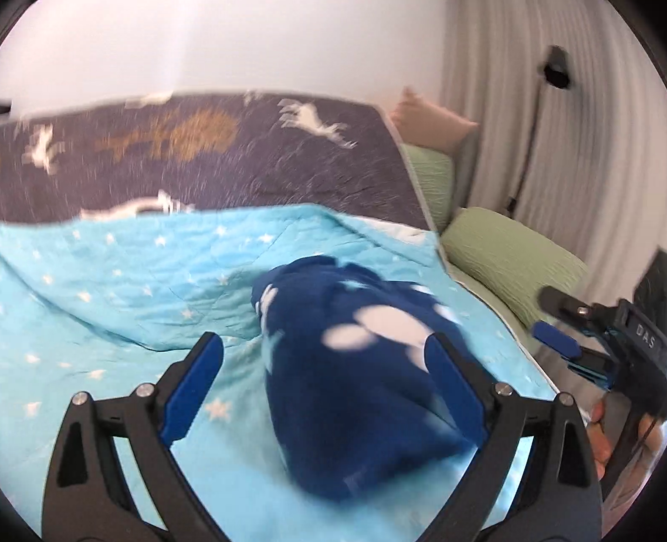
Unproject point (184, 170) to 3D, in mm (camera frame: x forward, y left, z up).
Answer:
(530, 364, 247)

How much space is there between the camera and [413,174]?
2.709ft

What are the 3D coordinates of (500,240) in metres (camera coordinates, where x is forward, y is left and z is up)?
(0.751, -0.569, 0.101)

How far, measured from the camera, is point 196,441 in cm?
16.1

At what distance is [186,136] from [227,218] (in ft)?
1.10

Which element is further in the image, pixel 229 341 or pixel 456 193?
pixel 456 193

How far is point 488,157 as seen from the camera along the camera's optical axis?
912 mm

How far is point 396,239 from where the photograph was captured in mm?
657

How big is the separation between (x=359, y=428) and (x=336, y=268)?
0.715 ft

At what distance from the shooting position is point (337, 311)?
218 mm

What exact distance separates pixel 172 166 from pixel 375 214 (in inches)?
21.90

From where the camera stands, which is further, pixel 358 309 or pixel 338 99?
pixel 338 99

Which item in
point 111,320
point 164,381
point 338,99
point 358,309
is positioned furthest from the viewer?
point 338,99

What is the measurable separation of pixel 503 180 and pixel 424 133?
0.40m

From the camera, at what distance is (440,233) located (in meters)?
0.96

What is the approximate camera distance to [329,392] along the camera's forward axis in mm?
156

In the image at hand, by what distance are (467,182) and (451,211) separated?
17.9 cm

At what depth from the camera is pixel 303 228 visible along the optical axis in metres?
0.56

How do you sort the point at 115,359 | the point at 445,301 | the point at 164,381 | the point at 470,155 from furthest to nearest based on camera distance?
the point at 470,155 > the point at 445,301 > the point at 115,359 > the point at 164,381

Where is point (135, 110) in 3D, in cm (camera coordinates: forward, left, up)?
(52.1, 62.0, 50.7)

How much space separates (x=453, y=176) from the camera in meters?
1.01

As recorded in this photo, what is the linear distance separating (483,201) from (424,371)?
43.04 inches

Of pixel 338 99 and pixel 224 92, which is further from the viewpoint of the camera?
pixel 338 99
